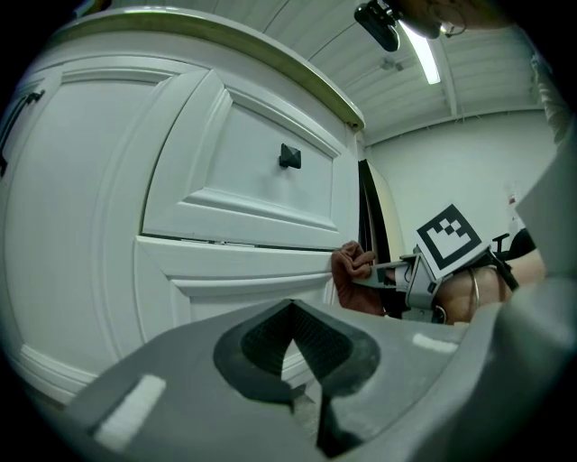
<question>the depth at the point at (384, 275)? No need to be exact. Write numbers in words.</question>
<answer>Fifteen centimetres</answer>
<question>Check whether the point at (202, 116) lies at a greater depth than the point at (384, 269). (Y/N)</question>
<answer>N</answer>
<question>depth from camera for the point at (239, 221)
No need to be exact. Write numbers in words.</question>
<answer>Fourteen centimetres</answer>
